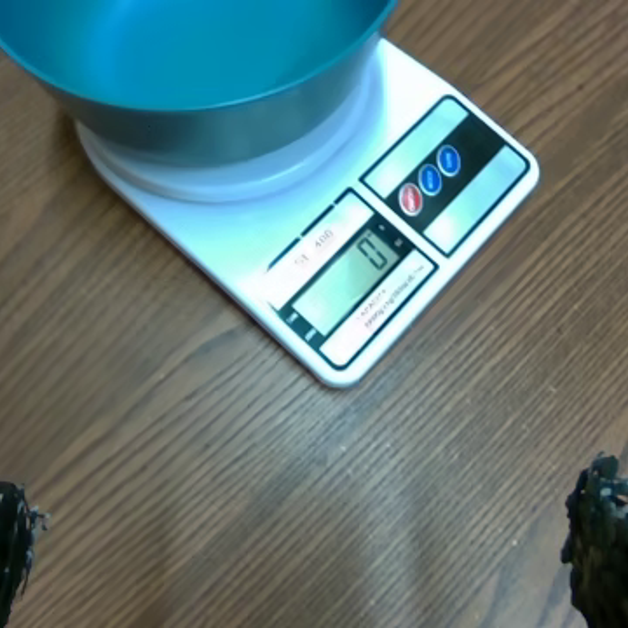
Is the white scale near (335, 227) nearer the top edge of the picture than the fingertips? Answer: Yes
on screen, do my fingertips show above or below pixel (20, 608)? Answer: Above
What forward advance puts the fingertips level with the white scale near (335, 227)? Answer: Around 17.9 cm
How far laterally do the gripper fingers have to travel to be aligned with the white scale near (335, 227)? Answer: Right: 1.4 cm
